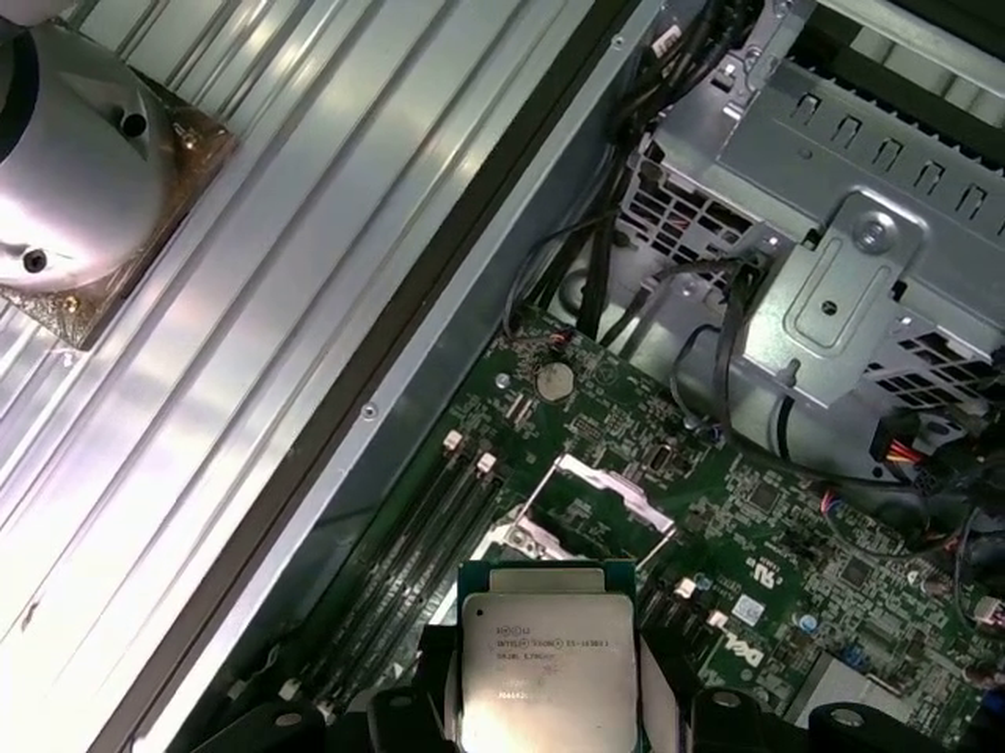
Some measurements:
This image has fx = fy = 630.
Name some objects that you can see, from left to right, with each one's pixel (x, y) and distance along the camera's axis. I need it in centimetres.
green motherboard: [551, 446], 32.7 cm
black cable bundle: [638, 303], 34.8 cm
black cable bundle: [719, 25], 22.9 cm
black cable bundle: [745, 283], 26.6 cm
black cable bundle: [963, 542], 30.1 cm

